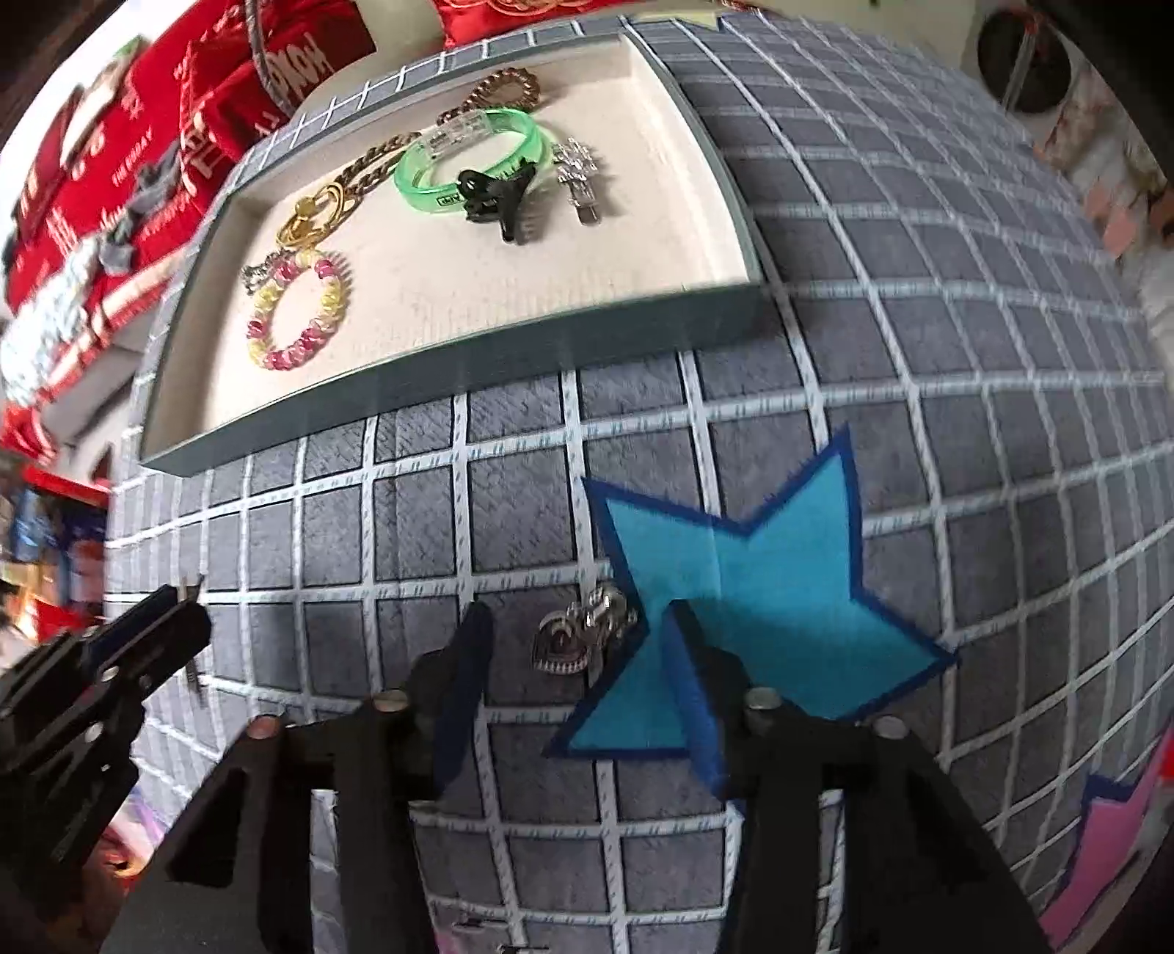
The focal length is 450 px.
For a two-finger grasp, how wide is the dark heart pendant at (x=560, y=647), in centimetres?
1.7
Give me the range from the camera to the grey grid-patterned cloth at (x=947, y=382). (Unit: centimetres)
12.0
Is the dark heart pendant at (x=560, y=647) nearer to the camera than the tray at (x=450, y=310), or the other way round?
dark heart pendant
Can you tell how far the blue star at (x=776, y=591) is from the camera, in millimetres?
123
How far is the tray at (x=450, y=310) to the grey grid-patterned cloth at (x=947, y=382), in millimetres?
192
